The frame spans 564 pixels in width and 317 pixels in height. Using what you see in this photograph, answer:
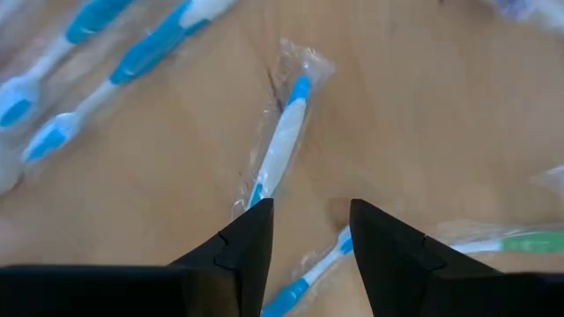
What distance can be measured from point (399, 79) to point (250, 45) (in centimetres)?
7.5

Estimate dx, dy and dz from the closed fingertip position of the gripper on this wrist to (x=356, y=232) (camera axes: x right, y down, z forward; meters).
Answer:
(0.014, 0.005, -0.013)

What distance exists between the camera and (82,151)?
16.3cm

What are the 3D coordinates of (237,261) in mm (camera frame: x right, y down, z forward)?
(-10, 21, 61)

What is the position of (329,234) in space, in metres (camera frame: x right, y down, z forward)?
(0.027, 0.044, 0.172)

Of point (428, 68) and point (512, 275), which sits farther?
point (428, 68)

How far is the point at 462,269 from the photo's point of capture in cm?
5.8

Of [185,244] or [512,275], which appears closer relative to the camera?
[512,275]

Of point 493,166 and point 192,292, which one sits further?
point 493,166

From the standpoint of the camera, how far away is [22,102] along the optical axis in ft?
0.487

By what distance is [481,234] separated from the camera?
6.49 inches

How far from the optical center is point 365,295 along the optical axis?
185 millimetres

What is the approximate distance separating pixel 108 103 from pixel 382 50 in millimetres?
144

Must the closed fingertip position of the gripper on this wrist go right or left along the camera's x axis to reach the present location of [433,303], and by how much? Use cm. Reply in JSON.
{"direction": "right", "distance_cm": 1.9}

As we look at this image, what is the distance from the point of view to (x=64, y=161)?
166mm

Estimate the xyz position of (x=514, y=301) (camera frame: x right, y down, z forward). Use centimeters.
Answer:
(3.1, 1.9, 3.9)

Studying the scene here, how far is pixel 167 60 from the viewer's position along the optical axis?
5.63 inches

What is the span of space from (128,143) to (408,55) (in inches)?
6.14

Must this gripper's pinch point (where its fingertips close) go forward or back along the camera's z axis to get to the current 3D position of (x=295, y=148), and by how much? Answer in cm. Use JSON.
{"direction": "forward", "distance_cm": 4.6}

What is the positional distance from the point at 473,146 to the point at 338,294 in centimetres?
12.1

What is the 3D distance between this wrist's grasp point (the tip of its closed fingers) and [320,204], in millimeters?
58

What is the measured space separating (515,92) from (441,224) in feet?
0.259

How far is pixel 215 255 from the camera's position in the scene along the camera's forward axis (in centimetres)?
6.3

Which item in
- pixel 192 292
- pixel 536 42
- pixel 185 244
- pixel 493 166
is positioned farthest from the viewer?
pixel 185 244

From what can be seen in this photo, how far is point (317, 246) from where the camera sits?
0.575 ft

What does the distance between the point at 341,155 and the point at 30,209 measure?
0.647ft

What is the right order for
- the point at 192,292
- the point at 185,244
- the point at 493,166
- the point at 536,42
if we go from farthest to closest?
the point at 185,244 → the point at 493,166 → the point at 536,42 → the point at 192,292
